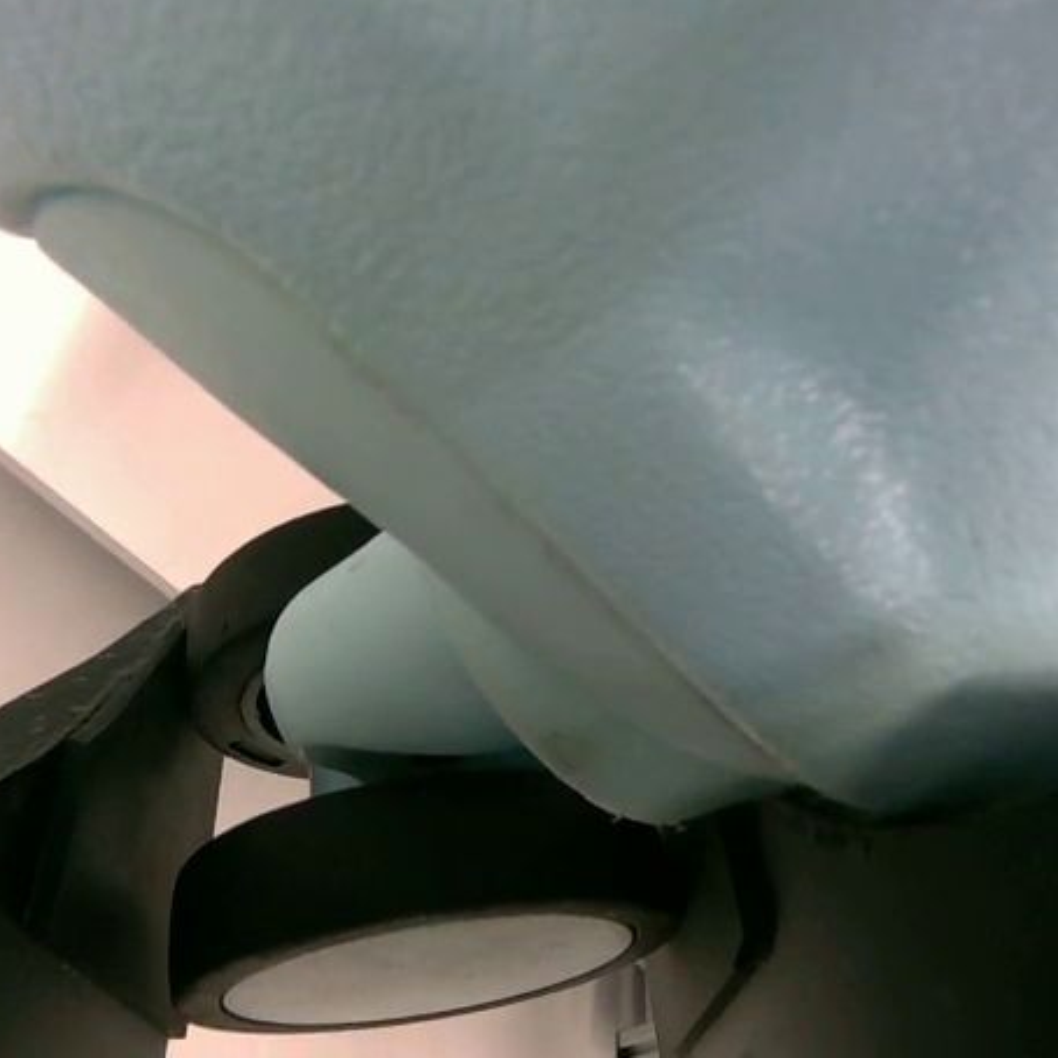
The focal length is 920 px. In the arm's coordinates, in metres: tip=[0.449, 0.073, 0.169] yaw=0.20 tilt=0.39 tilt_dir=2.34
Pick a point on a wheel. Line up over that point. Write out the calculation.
Wheel: pixel (434, 896)
Where the gripper would land: (555, 308)
Error right in the image ≈ 0.016 m (measured in the arm's xy plane; from this camera angle, the point appears left of the landing spot)
Error up in the image ≈ 0.015 m (measured in the arm's xy plane; from this camera angle, the point appears below the landing spot)
Image right, in the arm's axes = (cos(yaw), sin(yaw)) = (cos(0.20), sin(0.20)) = (0.980, 0.199)
Image up, in the arm's axes = (-sin(yaw), cos(yaw)) = (-0.199, 0.980)
Move = error right × image right + error up × image up = 0.016 × (0.980, 0.199) + 0.015 × (-0.199, 0.980) = (0.013, 0.018) m
Target = tip + move = (0.449, 0.073) + (0.013, 0.018) = (0.462, 0.091) m
Length of the move = √(0.013² + 0.018²) = 0.022 m
Lined up already (within 0.02 m)? 0.022 ≥ 0.02, so no
